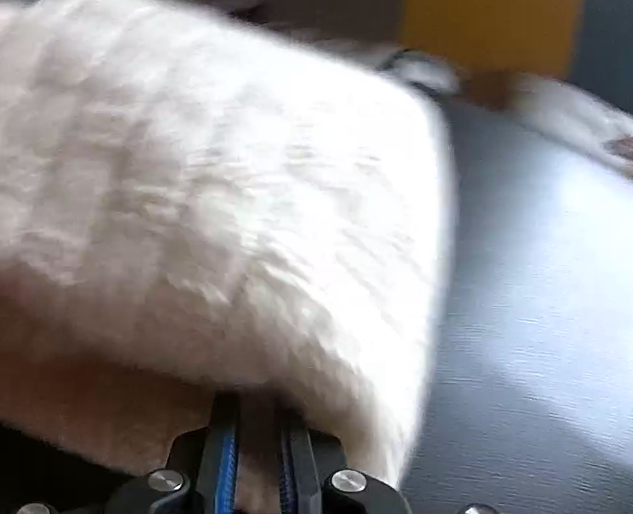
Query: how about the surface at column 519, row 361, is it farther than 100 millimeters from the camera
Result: Yes.
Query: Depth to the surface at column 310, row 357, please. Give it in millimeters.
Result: 95 millimeters.
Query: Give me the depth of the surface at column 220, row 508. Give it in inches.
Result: 2.7 inches.
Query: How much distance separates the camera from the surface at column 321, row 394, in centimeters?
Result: 9.5 centimeters.
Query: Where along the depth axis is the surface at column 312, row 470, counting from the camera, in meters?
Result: 0.081 meters.
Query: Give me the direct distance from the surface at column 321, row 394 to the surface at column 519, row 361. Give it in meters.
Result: 0.162 meters.
